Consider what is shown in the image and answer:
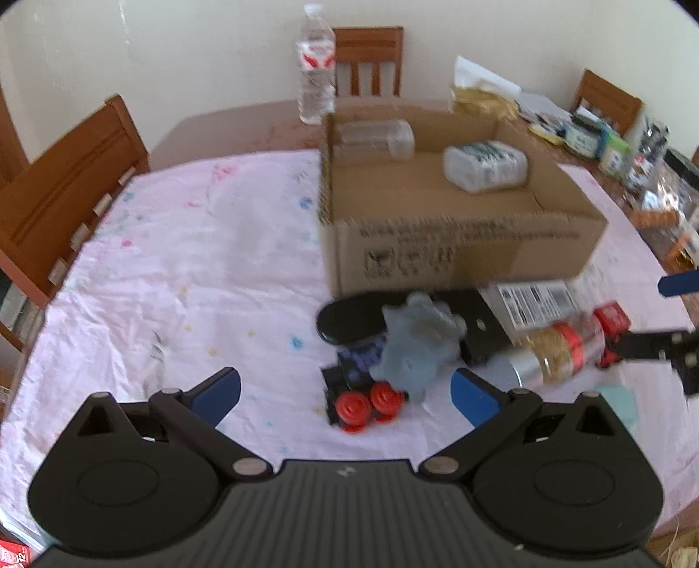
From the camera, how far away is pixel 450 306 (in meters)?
0.25

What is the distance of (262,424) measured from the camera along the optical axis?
0.20 m

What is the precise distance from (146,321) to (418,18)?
137.6 centimetres

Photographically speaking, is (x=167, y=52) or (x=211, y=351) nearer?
(x=211, y=351)

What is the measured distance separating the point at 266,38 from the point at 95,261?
1155 millimetres

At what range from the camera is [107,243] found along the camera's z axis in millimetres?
322

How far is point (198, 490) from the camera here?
48mm

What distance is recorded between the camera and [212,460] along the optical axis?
61 mm

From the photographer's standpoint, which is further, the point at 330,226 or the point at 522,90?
the point at 522,90

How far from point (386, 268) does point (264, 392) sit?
0.13 meters

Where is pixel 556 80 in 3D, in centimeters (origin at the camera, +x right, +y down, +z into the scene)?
(101.4, -102.5, 106.5)

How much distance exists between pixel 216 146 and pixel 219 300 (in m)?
0.36

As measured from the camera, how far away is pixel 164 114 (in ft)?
3.67

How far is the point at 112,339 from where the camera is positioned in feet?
0.77

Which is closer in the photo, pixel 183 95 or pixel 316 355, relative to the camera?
pixel 316 355

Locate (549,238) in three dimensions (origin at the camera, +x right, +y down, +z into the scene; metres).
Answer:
(0.165, -0.045, 0.225)

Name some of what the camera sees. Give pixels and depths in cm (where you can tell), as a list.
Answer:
- pink floral cloth (183, 244): 31.0 cm
- water bottle (315, 65)
- wooden bench (69, 185)

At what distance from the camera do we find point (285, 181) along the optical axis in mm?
383
